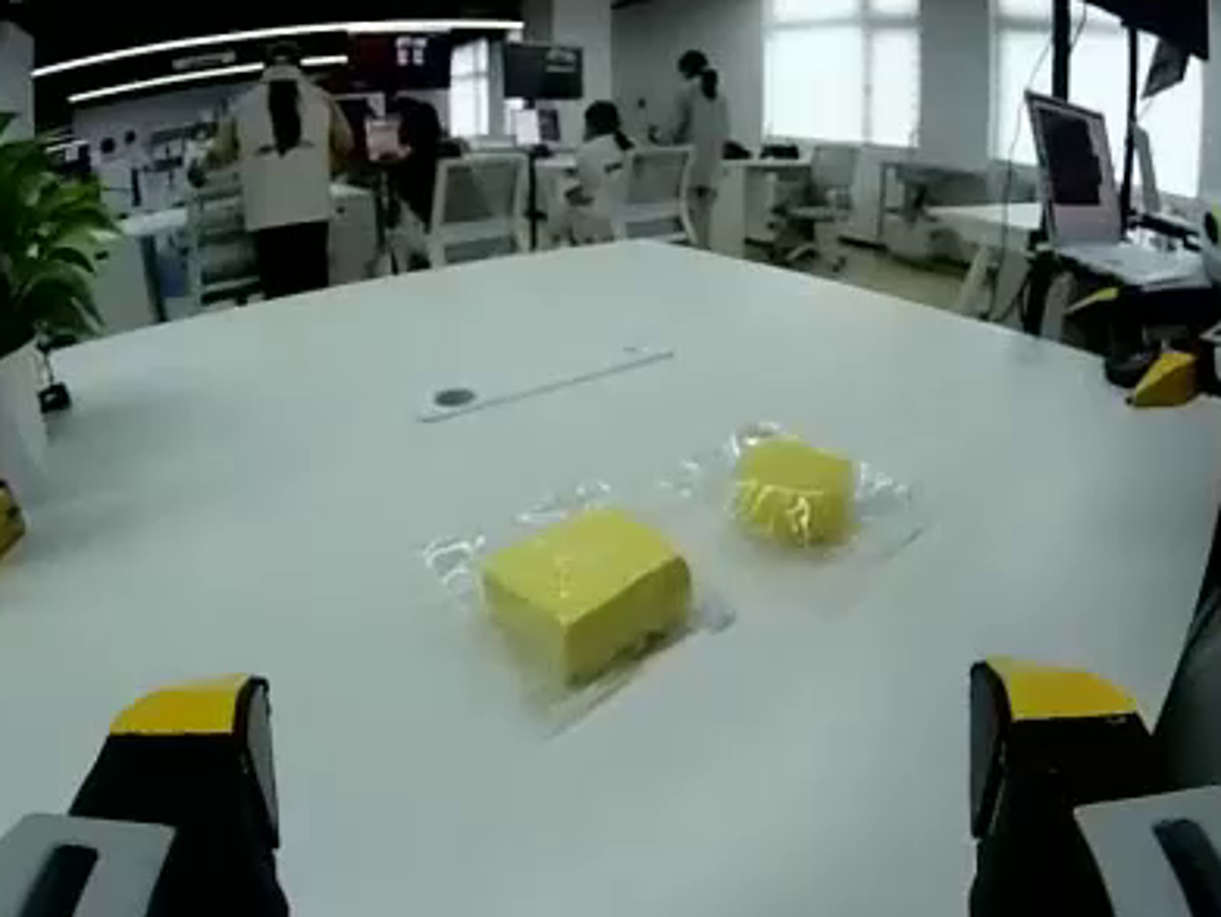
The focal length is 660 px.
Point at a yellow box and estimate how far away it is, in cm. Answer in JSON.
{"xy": [580, 593], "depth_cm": 30.0}
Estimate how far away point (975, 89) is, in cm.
418.1
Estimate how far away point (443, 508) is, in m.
0.440
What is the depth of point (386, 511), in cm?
43.4
